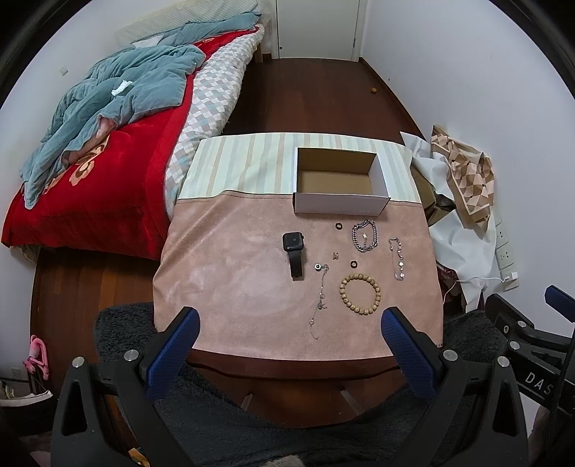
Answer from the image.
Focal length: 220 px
point (269, 348) observed depth (m):
0.341
foreground pick, point (296, 261) vs point (435, 111):
point (296, 261)
measured depth of point (407, 137) (m):
0.920
point (140, 187) camera range (m):
0.432
